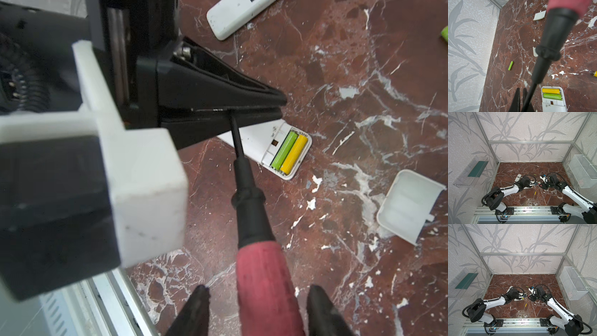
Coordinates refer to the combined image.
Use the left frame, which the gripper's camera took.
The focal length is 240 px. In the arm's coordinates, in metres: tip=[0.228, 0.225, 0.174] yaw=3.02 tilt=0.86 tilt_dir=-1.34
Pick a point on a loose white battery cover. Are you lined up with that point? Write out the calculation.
Loose white battery cover: at (408, 205)
Where the gripper would land if lowered vertically: (251, 296)
Gap right in the image ~ 0.091 m
Gap up in the image ~ 0.050 m
Image right, in the arm's axes = (cos(yaw), sin(yaw)) = (cos(3.02), sin(3.02)) = (-0.993, 0.121)
Image up, in the arm's axes = (-sin(yaw), cos(yaw)) = (-0.121, -0.993)
Move = gap right * image right + gap up * image up = 0.091 * (-0.993, 0.121) + 0.050 * (-0.121, -0.993) = (-0.096, -0.039) m
Target = tip + move = (0.228, 0.225) + (-0.096, -0.039) = (0.132, 0.186) m
Length of the move = sqrt((-0.096)**2 + (-0.039)**2) = 0.104 m
Lined up (within 0.02 m)? 0.104 >= 0.02, so no
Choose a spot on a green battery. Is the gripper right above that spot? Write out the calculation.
Green battery: at (284, 152)
Where the gripper would land if lowered vertically: (251, 296)
Gap right in the image ~ -0.020 m (as if seen from straight overhead; perspective puts the point's pixel right of the landing spot)
Gap up in the image ~ 0.109 m
Image right, in the arm's axes = (cos(yaw), sin(yaw)) = (cos(3.02), sin(3.02)) = (-0.993, 0.121)
Image up, in the arm's axes = (-sin(yaw), cos(yaw)) = (-0.121, -0.993)
Move = gap right * image right + gap up * image up = -0.020 * (-0.993, 0.121) + 0.109 * (-0.121, -0.993) = (0.007, -0.111) m
Target = tip + move = (0.228, 0.225) + (0.007, -0.111) = (0.235, 0.114) m
Length of the move = sqrt(0.007**2 + (-0.111)**2) = 0.111 m
Lined up (within 0.02 m)? 0.111 >= 0.02, so no
